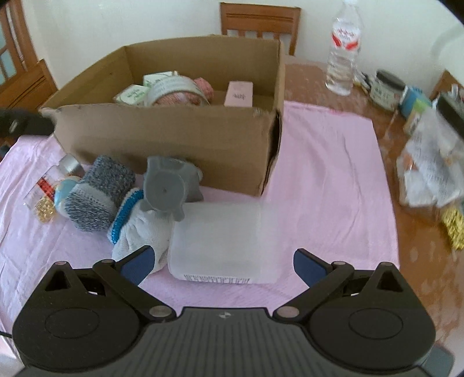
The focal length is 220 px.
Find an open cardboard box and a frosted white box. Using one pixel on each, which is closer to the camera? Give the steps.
Open cardboard box: pixel (174, 139), depth ≈ 17.3 cm
Frosted white box: pixel (223, 241), depth ≈ 15.3 cm
Comparison: 15.3 < 17.3
Answer: frosted white box
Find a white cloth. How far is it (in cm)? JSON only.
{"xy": [142, 229], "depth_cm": 16.4}
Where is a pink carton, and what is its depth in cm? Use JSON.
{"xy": [239, 94], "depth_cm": 28.6}
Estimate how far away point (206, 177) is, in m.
0.213
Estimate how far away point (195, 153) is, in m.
0.183
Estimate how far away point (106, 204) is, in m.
0.180
